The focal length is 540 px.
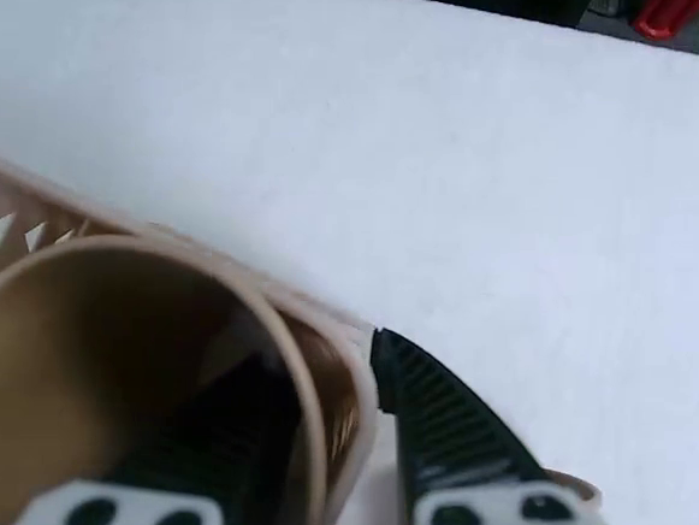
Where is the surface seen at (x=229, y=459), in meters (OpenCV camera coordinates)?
(-0.019, 0.032, 0.089)

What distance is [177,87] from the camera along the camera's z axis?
0.303m

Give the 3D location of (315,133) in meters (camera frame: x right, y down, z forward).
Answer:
(-0.018, -0.071, 0.297)

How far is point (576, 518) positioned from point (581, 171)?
251 mm

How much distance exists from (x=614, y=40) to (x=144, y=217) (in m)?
0.278

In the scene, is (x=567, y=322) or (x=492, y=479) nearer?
(x=492, y=479)

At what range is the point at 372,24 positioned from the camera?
0.310 meters

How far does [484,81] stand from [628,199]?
0.099 metres

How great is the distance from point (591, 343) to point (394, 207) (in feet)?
0.389

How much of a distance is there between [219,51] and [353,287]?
156mm

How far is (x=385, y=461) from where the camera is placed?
25.6 cm

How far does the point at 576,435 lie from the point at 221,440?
22.1 cm

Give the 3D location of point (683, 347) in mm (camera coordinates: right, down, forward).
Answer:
(165, 42, 275)

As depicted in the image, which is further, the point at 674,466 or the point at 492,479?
the point at 674,466

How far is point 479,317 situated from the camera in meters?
0.276

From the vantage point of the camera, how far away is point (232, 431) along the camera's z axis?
0.096m

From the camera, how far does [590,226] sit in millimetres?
287

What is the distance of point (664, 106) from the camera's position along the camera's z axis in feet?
0.993

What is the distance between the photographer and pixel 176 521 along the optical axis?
2.92 inches

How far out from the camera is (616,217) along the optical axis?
289 millimetres

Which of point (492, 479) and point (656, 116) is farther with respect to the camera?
point (656, 116)
